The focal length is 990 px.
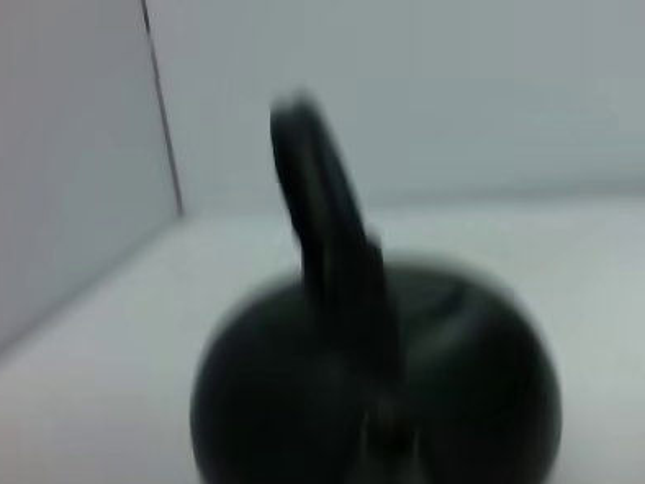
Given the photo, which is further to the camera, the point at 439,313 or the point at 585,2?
the point at 585,2

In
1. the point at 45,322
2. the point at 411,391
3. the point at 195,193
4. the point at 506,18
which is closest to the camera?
the point at 411,391

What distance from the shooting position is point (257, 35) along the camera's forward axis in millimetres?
747

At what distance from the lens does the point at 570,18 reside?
2.262 ft

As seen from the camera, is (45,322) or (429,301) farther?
(45,322)

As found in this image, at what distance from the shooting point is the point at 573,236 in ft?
2.197

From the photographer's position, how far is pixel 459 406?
0.316 meters

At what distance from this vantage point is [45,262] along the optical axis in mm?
627

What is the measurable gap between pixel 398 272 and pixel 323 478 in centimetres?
9.1

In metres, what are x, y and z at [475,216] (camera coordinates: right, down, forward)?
(0.113, -0.019, 0.744)

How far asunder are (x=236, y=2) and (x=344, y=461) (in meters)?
0.504

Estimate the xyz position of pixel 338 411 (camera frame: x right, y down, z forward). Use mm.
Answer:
(5, 53, 311)

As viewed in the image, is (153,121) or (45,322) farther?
(153,121)

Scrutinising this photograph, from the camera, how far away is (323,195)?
313 mm

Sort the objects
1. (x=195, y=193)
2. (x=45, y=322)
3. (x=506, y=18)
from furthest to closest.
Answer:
(x=195, y=193)
(x=506, y=18)
(x=45, y=322)

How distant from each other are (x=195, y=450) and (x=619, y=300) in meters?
0.293

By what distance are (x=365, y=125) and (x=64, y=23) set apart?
23.2 centimetres

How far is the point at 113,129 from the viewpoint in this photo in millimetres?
708

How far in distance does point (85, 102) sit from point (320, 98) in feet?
0.583

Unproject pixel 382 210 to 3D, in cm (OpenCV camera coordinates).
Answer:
(4.7, -2.5, 78.2)

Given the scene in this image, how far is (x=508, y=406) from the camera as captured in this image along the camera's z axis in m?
0.326

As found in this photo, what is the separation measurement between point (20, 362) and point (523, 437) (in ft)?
1.161

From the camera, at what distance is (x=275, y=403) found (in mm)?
321
